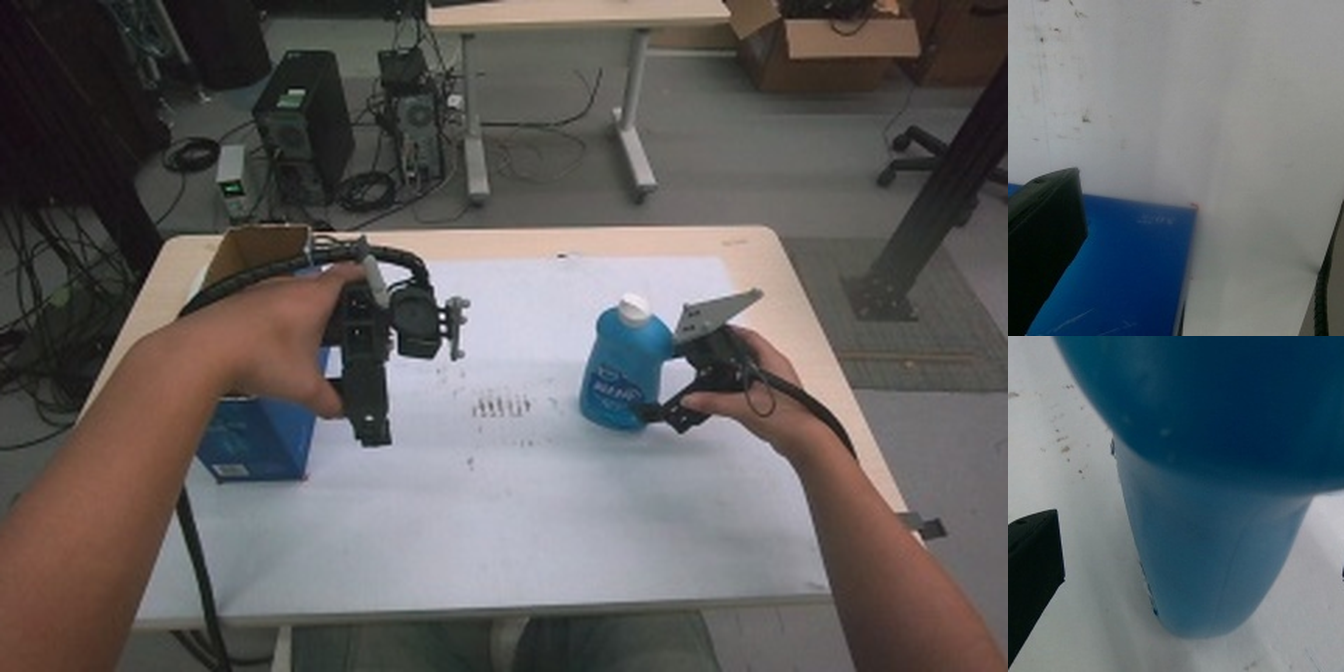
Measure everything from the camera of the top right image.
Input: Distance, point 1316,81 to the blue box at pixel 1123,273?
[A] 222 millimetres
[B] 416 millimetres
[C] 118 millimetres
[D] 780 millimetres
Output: [A] 222 millimetres
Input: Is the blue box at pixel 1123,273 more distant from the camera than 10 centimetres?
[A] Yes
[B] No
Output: [A] Yes
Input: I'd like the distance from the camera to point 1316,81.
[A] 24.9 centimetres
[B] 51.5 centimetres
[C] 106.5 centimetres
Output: [A] 24.9 centimetres
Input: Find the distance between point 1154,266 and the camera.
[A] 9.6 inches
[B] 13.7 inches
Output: [A] 9.6 inches
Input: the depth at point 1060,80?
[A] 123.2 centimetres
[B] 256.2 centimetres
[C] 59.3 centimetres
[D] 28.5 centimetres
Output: [D] 28.5 centimetres
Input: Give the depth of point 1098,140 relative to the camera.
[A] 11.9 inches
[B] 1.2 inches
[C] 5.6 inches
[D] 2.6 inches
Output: [A] 11.9 inches
